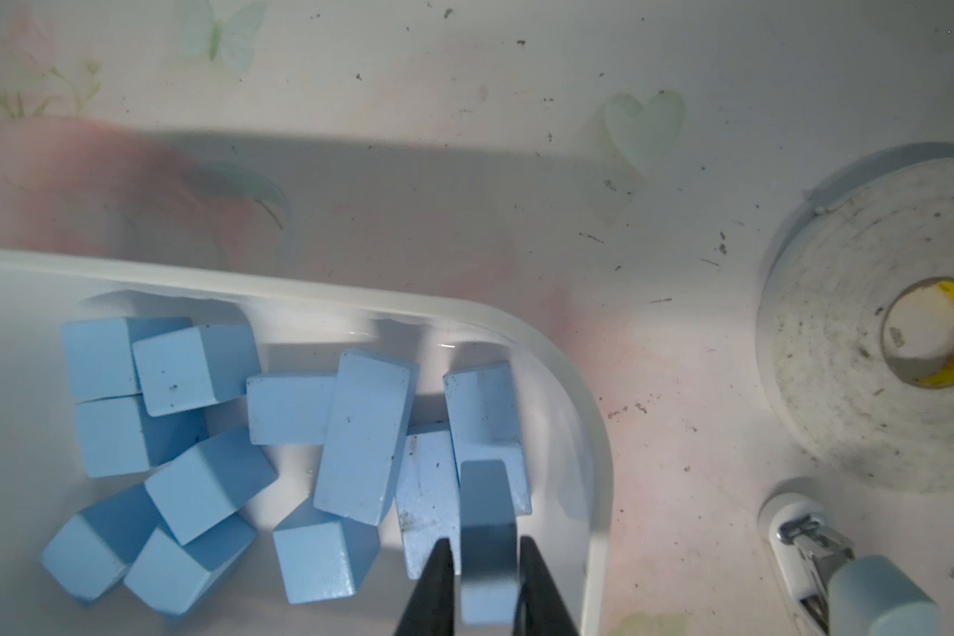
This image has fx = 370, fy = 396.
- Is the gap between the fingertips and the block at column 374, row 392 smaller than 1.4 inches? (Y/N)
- N
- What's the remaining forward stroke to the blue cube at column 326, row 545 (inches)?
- Looks like 1.5 inches.
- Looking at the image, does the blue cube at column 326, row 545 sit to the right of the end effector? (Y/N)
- N
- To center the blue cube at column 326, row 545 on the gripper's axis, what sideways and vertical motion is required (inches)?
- Go 2.4 inches left and 1.9 inches down.
